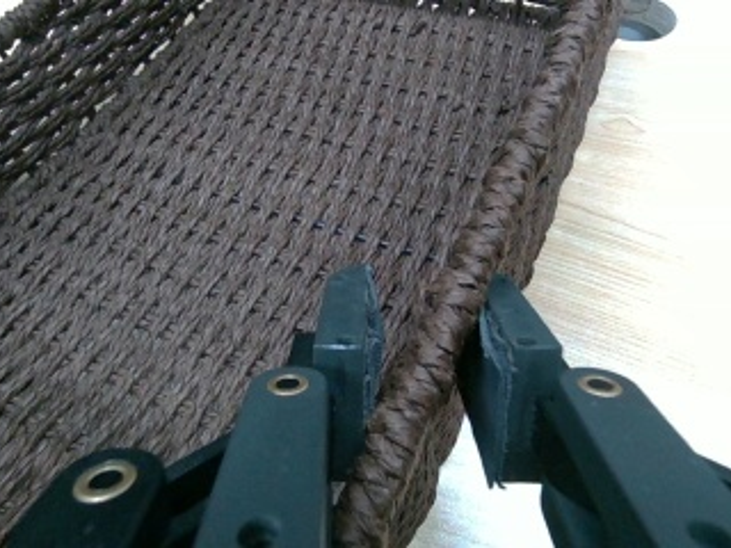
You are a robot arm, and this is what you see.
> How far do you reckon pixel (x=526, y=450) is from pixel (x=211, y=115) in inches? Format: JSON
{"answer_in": 9.9}
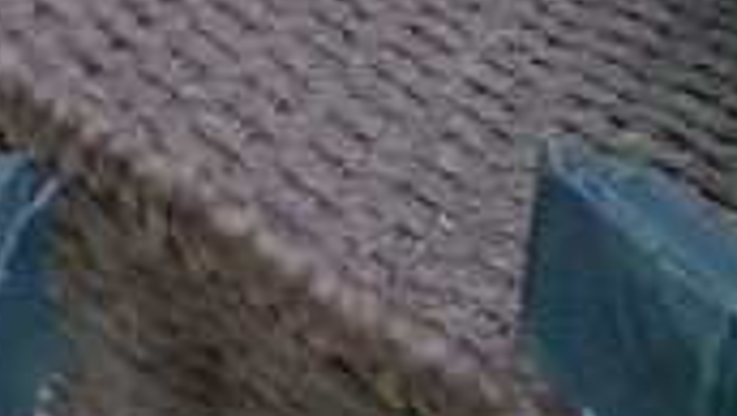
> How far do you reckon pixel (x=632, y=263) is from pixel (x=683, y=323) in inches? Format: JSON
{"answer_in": 0.3}
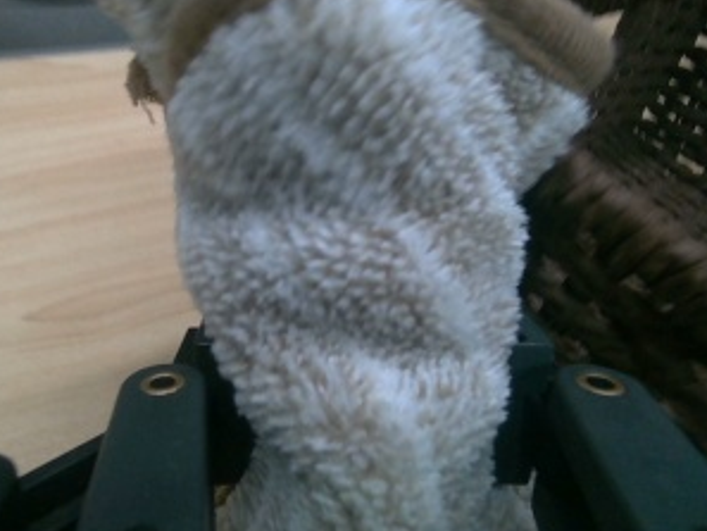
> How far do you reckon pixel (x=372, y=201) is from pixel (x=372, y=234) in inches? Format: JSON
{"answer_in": 0.2}
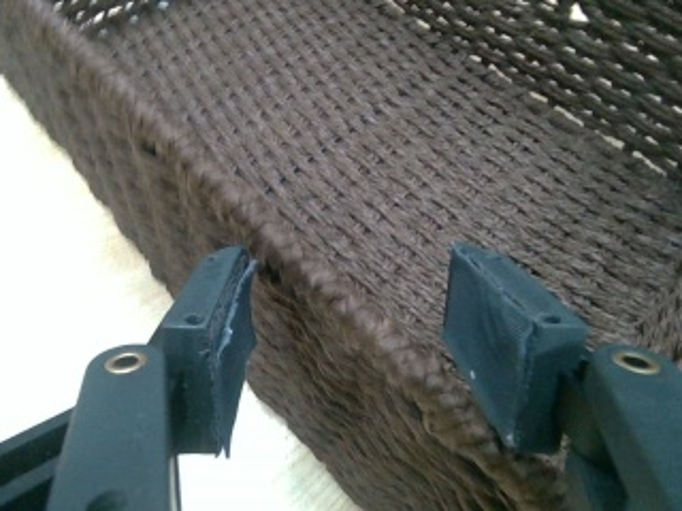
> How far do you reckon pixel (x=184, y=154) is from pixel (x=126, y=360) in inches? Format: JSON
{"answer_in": 2.5}
